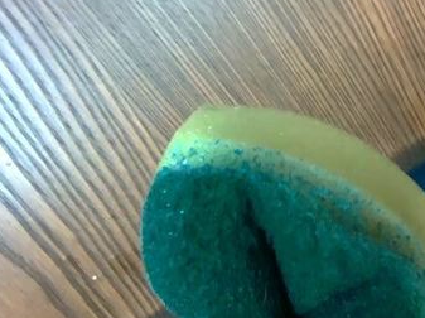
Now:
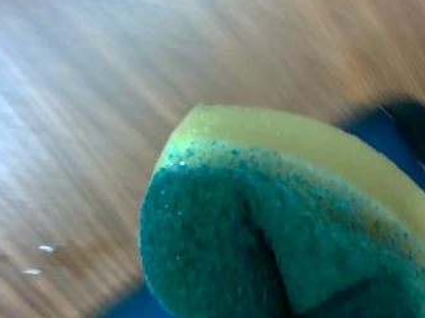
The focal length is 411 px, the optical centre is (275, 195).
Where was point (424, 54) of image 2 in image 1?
out of view
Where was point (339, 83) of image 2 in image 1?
[408, 114]
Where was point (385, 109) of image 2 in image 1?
out of view
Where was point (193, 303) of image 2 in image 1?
on the gripper
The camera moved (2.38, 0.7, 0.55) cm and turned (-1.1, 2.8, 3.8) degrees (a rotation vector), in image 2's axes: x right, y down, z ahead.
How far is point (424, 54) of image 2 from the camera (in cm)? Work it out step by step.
Same point in image 1: out of view, so can't triangulate
Estimated depth ≈ 22.1 cm
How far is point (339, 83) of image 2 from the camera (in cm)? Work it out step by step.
Same point in image 1: (408, 114)
Lens distortion: small
Without the rotation = (408, 114) rotated by (1.1, -2.8, -3.8) degrees = (381, 99)
Disparity in x = 381 − 339 = 42 px
Pixels from centre = 381 − 275 = 106 px
Depth = (focal length × move right − pixels from centre × move ahead) / disparity = (411 × 2.38 − 106 × 0.55) / 42 = (978.18 − 58.3) / 42 = 919.88 / 42 = 21.9 cm
